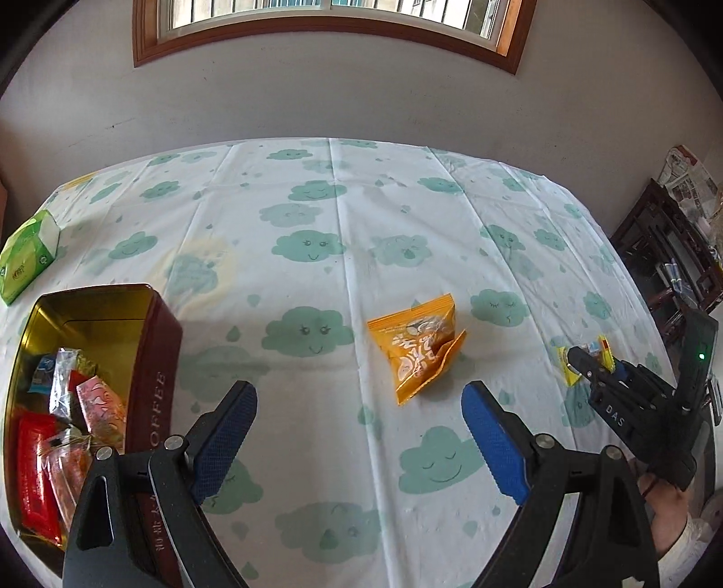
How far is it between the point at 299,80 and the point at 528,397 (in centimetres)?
112.2

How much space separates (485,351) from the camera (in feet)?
0.70

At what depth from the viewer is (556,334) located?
0.774 feet

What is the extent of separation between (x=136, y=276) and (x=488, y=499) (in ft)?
1.19

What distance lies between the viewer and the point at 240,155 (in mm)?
360

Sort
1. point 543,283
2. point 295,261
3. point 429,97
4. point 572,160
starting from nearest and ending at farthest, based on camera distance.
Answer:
point 295,261 < point 543,283 < point 429,97 < point 572,160

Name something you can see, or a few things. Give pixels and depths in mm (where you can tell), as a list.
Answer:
- green pack (30,255)
- wood-framed window (329,17)
- yellow snack (603,350)
- wall (361,104): 859 mm
- orange packet (417,346): 182 mm
- tablecloth (316,474): 150 mm

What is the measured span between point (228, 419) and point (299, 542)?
0.11 metres

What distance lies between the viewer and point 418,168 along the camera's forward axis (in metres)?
0.39

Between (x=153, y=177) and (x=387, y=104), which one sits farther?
(x=387, y=104)

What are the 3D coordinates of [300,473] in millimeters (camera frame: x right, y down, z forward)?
(-37, 103, 149)

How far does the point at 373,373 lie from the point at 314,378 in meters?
0.04

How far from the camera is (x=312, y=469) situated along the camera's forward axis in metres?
0.15

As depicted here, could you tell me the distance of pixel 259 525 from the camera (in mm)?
124

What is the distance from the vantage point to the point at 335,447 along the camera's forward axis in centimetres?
16.2

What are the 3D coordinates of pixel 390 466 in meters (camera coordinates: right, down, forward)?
(0.020, 0.102, 0.158)

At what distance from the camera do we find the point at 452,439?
0.563 feet

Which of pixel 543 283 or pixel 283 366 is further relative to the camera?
pixel 543 283
